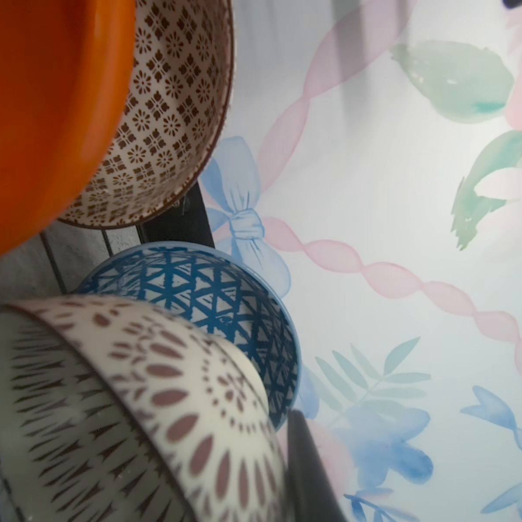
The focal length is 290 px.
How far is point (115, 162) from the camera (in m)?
0.153
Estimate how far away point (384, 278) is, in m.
0.263
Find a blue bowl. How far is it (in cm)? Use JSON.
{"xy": [186, 278], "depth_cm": 17.4}
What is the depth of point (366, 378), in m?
0.294
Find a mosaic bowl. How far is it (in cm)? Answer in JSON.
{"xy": [166, 138], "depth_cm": 15.5}
